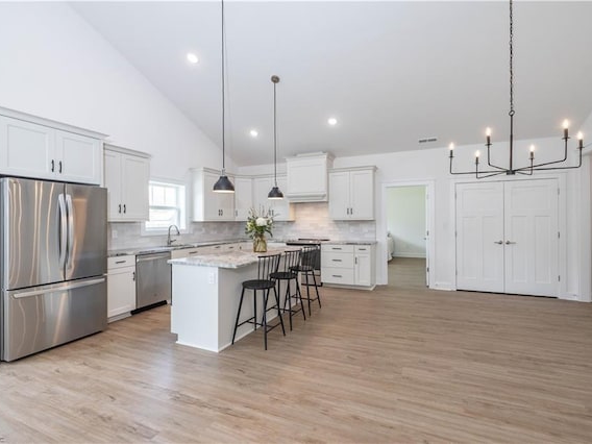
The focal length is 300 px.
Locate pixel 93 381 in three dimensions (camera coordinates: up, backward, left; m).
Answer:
(-1.34, -2.58, 1.70)

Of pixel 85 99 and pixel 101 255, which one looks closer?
pixel 101 255

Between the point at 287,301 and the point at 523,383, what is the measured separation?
2.90m

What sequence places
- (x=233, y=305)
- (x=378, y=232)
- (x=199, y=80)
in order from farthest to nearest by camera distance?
(x=378, y=232), (x=199, y=80), (x=233, y=305)

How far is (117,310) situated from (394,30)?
5.10 metres

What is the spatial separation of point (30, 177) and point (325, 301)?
4135 millimetres

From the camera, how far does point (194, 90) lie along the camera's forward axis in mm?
5275

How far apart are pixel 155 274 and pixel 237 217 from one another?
8.43 ft

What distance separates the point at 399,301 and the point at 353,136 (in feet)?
10.4

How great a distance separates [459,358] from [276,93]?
4.50m

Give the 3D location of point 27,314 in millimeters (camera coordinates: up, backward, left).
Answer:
(-905, -3026, 2628)

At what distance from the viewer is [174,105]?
5758mm

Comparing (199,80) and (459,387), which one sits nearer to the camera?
(459,387)

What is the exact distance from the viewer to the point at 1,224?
115 inches

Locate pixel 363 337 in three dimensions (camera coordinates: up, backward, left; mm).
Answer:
(-1330, -3492, -779)

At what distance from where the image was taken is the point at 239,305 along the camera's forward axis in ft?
11.4

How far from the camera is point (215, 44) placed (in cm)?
436

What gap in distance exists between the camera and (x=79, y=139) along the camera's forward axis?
11.7ft

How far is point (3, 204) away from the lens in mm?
2896

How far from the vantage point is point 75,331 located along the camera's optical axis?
134 inches

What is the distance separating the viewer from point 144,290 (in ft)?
14.9

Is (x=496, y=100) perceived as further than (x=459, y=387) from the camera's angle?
Yes

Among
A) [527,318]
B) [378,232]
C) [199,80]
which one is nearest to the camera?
[527,318]
